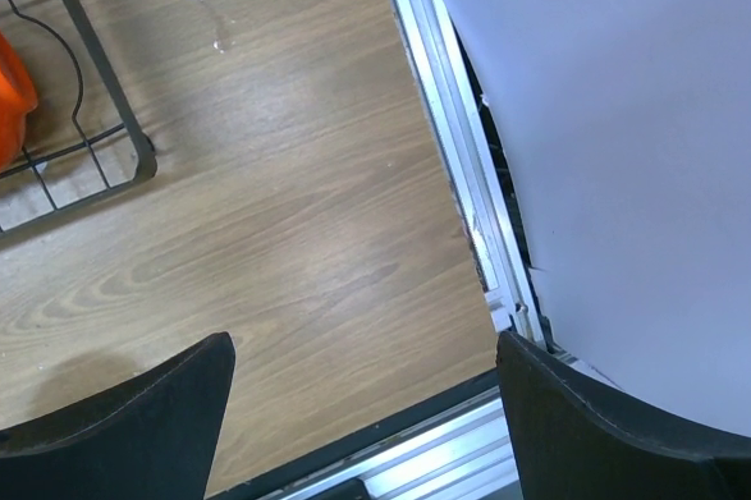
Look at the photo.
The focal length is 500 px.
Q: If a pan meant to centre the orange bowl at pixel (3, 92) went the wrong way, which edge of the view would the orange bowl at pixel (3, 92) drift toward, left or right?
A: left
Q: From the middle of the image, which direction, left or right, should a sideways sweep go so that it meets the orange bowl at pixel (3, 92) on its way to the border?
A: left
